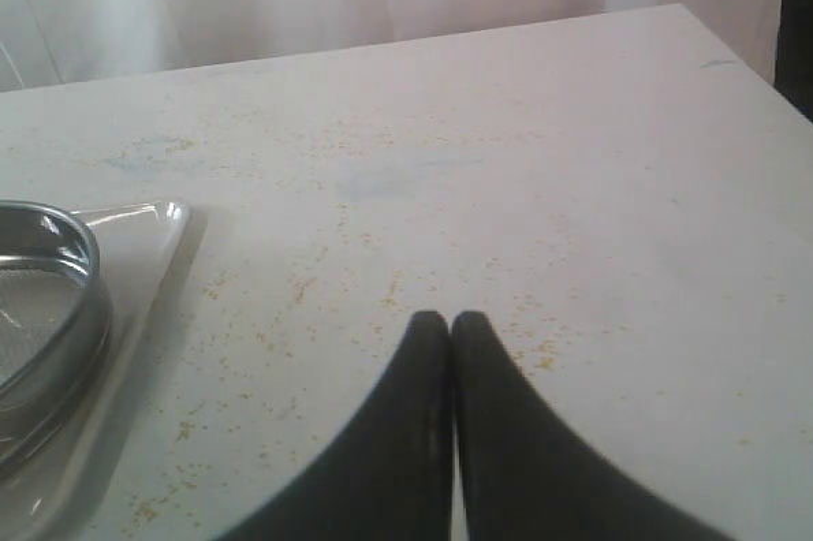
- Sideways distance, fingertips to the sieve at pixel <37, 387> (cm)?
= 16.7 left
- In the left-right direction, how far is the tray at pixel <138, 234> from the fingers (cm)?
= 19.6 left
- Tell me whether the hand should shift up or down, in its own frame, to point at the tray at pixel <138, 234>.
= down
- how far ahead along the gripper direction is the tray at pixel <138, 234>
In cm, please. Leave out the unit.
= 31.4
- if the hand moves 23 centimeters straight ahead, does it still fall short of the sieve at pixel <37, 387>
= no
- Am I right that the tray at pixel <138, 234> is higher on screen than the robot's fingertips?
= yes
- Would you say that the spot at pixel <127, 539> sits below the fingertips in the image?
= yes
